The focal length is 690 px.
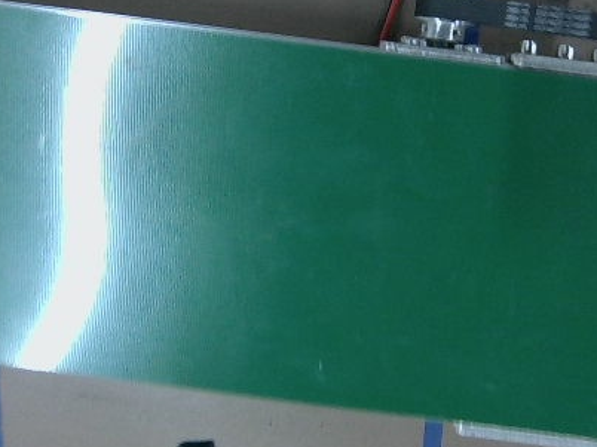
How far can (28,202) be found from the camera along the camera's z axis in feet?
0.978

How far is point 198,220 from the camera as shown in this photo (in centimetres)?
28.8

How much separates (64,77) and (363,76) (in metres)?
0.118

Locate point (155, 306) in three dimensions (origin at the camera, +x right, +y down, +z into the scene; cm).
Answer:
(-6.0, 3.5, 30.0)

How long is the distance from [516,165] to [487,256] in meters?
0.039

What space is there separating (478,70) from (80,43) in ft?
0.508

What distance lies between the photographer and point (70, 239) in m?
0.299

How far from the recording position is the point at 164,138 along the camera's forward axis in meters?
0.281

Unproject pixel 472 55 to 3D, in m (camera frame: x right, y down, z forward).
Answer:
(0.066, -0.064, 0.252)

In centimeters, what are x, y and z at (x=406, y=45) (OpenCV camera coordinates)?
(4.1, -6.8, 25.6)

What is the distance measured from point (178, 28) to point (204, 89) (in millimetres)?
25

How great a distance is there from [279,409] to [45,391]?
0.427ft

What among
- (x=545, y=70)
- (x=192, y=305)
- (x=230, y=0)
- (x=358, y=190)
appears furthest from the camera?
(x=230, y=0)

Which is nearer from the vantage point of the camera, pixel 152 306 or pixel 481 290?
pixel 481 290

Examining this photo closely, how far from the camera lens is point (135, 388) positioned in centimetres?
39.2

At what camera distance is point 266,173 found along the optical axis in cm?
27.9

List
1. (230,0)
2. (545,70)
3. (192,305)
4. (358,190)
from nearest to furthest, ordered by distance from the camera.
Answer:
(545,70) → (358,190) → (192,305) → (230,0)

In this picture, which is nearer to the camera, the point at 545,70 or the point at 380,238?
the point at 545,70

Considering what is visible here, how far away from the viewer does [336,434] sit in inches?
15.09

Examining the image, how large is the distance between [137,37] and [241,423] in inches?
8.64

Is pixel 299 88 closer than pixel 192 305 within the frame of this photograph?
Yes

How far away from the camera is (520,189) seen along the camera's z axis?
264 millimetres

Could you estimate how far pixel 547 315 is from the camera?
0.903 feet
